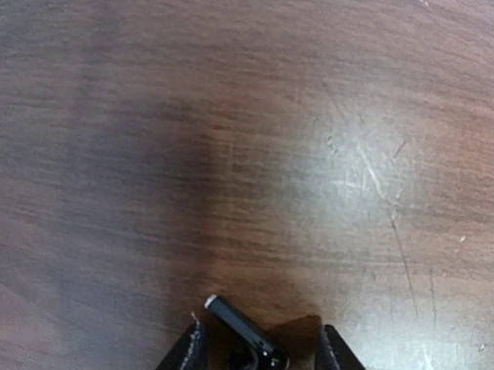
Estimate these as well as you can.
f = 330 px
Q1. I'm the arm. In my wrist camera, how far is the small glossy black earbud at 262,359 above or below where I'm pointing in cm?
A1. Down 0.2 cm

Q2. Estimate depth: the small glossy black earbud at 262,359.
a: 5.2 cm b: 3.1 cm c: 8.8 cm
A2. c

